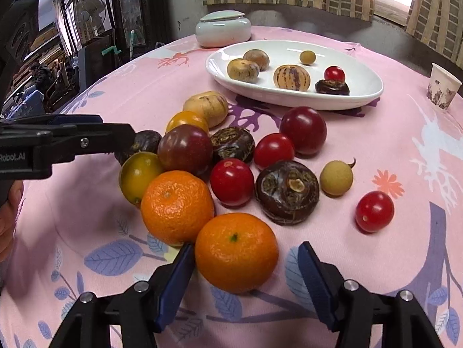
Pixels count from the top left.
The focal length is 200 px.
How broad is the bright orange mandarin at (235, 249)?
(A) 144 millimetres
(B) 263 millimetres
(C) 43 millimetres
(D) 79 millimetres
(C) 43 millimetres
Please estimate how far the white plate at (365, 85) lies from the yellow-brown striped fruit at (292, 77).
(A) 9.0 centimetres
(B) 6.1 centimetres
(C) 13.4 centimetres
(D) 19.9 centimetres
(C) 13.4 centimetres
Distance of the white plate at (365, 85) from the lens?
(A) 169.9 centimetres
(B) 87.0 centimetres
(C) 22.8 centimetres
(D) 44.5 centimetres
(C) 22.8 centimetres
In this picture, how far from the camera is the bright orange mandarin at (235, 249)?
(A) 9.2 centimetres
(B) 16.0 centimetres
(A) 9.2 centimetres
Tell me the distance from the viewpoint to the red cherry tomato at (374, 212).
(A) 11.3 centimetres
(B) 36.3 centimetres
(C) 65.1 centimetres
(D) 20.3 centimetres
(A) 11.3 centimetres
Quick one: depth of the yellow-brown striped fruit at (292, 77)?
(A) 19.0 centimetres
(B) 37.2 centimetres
(A) 19.0 centimetres
